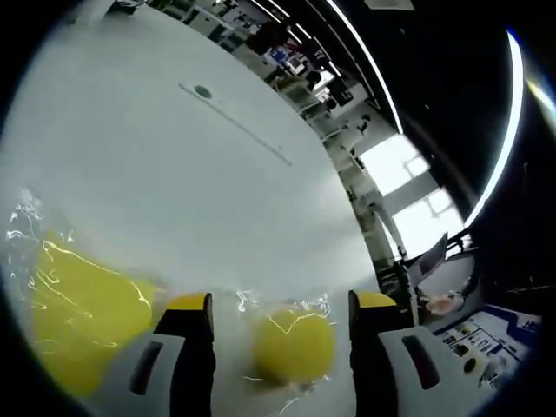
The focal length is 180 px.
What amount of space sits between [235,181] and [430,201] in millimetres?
5100

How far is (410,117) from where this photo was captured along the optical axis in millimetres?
3505

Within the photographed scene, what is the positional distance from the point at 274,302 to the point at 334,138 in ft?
11.515

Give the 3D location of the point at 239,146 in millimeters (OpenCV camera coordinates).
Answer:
(-67, -100, 278)

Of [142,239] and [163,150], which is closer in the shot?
[142,239]

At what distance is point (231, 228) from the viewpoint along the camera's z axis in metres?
0.187

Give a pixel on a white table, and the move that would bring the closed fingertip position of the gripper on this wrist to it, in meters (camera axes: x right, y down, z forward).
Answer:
[191, 182], offset (-0.089, -0.077, 0.047)

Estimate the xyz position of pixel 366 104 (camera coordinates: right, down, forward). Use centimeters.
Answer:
(305.3, -374.1, 533.1)

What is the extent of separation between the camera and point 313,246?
30.9 cm

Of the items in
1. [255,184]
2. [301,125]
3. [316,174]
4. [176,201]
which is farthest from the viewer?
[301,125]

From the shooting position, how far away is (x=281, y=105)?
70.4 centimetres

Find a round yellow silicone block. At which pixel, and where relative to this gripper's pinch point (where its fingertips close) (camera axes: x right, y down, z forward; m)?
(293, 345), offset (0.012, 0.060, -0.006)

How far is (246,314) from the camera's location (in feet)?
0.480

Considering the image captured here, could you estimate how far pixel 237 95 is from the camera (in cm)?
38.4

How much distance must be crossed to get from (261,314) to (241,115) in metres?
0.351

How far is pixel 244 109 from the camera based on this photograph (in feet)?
1.214

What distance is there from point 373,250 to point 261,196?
2030mm

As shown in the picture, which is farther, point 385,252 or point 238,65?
point 385,252

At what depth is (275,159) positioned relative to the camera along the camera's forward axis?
361 millimetres
